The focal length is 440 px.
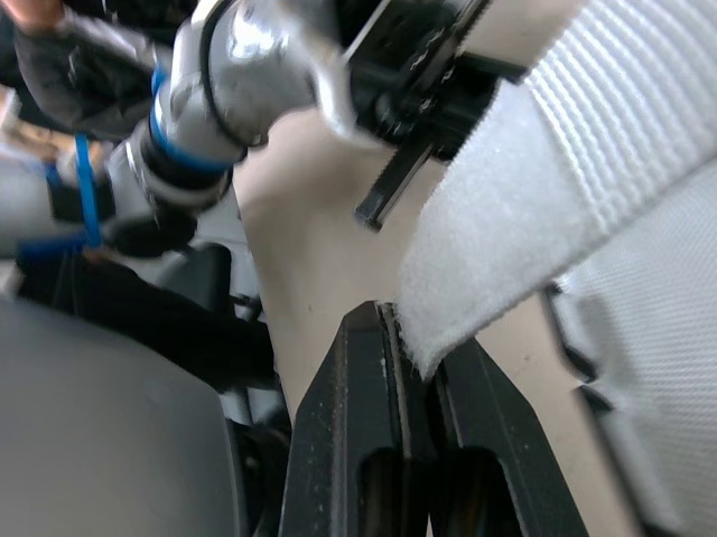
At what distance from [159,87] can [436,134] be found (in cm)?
17.0

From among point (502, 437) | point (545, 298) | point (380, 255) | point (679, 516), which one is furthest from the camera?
point (380, 255)

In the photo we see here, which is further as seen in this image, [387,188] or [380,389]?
[387,188]

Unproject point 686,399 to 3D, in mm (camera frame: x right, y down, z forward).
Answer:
(93, 38, 125)

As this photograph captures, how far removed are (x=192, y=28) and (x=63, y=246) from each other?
173 millimetres

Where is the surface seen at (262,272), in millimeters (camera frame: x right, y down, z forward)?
(-66, 3, 307)

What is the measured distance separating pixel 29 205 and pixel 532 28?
30.2cm

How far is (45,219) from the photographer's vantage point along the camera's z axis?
27.9 cm

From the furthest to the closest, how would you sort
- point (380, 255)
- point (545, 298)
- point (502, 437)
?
point (380, 255), point (545, 298), point (502, 437)

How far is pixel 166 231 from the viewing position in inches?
12.66

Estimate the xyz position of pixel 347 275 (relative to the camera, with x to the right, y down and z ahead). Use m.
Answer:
(-0.006, 0.004, 0.244)

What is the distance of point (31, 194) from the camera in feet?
0.900

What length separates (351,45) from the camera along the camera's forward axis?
0.154m

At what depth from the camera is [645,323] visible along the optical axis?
0.452 ft

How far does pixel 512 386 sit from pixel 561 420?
0.098 metres

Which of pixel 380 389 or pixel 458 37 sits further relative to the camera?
pixel 458 37

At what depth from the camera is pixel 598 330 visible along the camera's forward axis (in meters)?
0.147

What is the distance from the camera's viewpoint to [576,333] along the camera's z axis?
15.2 centimetres

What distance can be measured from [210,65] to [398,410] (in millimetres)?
205

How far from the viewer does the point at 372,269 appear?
0.231 metres

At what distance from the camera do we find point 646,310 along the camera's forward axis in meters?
0.139

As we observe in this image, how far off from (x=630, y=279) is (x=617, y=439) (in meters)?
0.051
